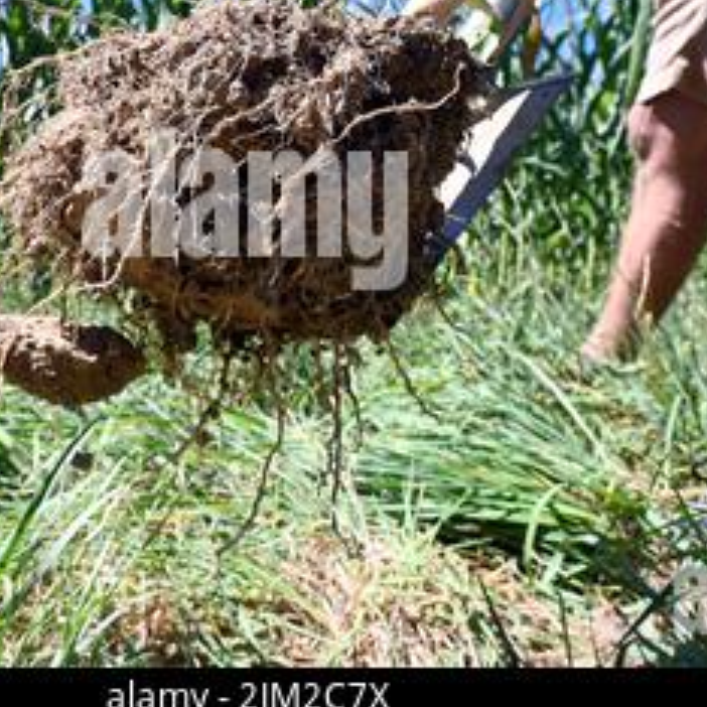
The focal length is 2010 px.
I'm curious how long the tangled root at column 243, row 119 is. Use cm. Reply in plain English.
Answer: The estimate for the length of the tangled root at column 243, row 119 is 27.8 cm.
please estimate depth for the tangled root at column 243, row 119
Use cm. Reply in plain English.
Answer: From the viewpoint of this photo, the tangled root at column 243, row 119 is 112.9 cm away.
